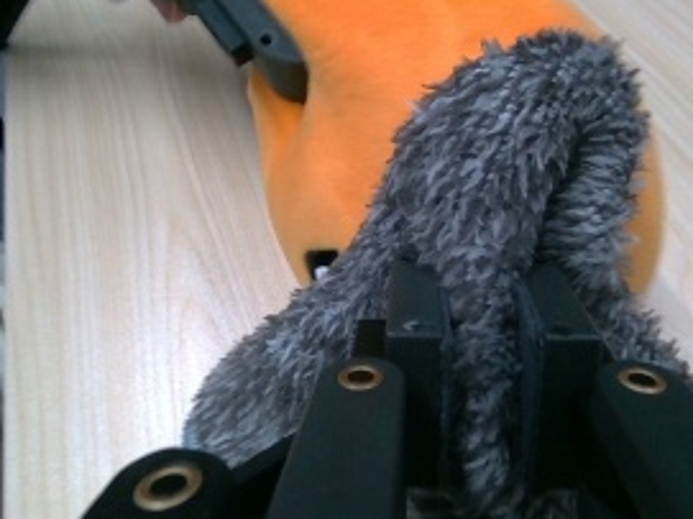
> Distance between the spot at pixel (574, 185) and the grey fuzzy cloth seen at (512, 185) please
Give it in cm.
1.4 cm
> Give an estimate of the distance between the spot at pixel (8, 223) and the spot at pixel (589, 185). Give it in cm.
25.2 cm
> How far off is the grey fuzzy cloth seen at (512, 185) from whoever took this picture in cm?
8.2 cm
